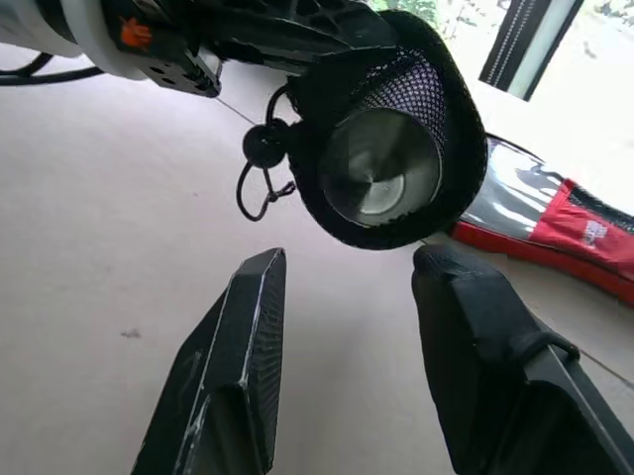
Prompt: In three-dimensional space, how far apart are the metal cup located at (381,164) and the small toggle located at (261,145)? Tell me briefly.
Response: Looks like 49 millimetres.

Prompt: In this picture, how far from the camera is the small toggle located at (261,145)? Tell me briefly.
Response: About 157 millimetres from the camera.

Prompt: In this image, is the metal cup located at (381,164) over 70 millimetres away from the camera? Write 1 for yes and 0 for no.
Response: 1

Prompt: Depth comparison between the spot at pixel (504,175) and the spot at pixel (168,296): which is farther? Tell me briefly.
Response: I'd go with the spot at pixel (504,175).

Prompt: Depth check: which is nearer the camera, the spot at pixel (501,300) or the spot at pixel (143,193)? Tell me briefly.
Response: The spot at pixel (501,300), it seems.

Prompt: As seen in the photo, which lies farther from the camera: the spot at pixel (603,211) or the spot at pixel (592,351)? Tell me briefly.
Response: The spot at pixel (603,211) lies farther out.

